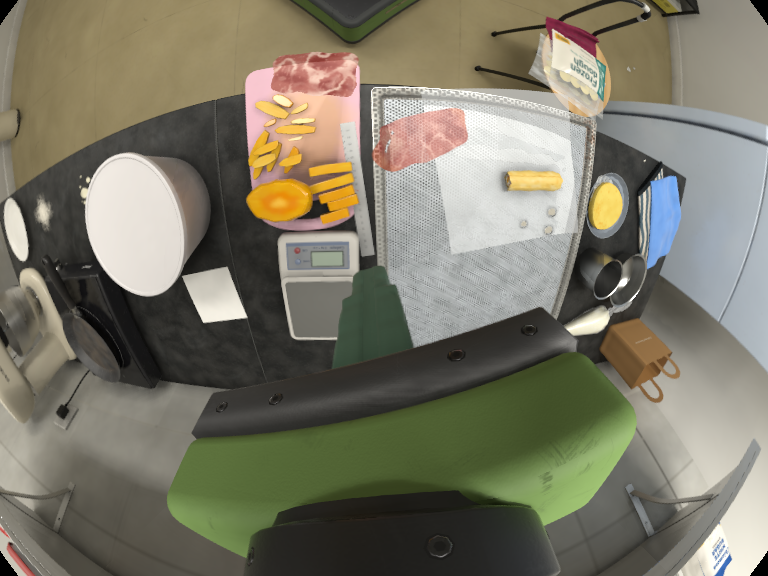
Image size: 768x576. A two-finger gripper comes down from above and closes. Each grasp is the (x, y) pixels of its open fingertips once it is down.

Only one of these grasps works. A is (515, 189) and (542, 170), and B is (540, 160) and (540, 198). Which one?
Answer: B

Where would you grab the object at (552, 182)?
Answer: [[531, 194], [532, 163]]

